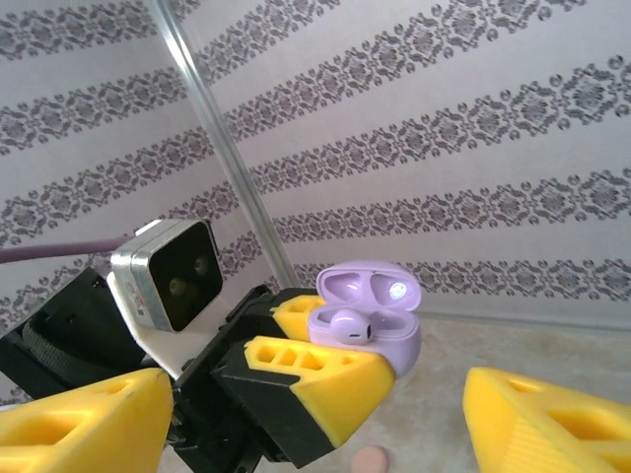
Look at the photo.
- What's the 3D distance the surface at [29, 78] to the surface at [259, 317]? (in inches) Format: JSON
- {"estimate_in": 28.1}
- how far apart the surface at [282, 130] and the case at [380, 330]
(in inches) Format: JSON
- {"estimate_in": 27.6}
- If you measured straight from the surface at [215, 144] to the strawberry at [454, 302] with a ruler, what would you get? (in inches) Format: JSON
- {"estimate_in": null}
